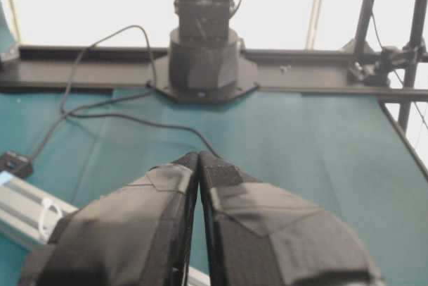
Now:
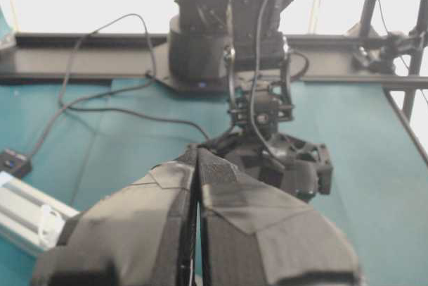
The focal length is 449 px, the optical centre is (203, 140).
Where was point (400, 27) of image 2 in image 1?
[394, 42]
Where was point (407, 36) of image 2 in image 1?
[401, 50]
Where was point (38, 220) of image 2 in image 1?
[38, 216]
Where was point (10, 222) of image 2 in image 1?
[10, 219]
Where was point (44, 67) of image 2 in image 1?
[46, 77]
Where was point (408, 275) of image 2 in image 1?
[405, 274]
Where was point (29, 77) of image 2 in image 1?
[31, 85]
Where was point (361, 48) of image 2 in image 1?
[356, 63]
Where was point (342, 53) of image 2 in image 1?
[338, 68]
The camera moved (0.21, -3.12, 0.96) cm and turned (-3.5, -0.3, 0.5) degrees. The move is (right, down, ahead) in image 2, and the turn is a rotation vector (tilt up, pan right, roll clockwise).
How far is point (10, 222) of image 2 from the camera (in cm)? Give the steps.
Match in image 1: (10, 219)
Lens distortion: small
Without the rotation = (10, 219) rotated by (3.5, 0.3, -0.5) degrees = (15, 192)
Parallax in y = 192 - 222 = -30 px
Pixels from centre = 192 - 140 = 52 px
Depth = (focal length * move down - pixels from centre * move ahead) / parallax = (449 * (-3.12) - 52 * 0.96) / (-30) = (-1400.88 - 49.92) / (-30) = -1450.8 / (-30) = 48.4 cm
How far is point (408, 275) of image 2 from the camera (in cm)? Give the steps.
Match in image 1: (405, 274)
Lens distortion: small
Without the rotation = (405, 274) rotated by (3.5, 0.3, -0.5) degrees = (406, 243)
Parallax in y = 243 - 275 = -32 px
Pixels from centre = 243 - 140 = 103 px
Depth = (focal length * move down - pixels from centre * move ahead) / parallax = (449 * (-3.12) - 103 * 0.96) / (-32) = (-1400.88 - 98.88) / (-32) = -1499.76 / (-32) = 46.9 cm
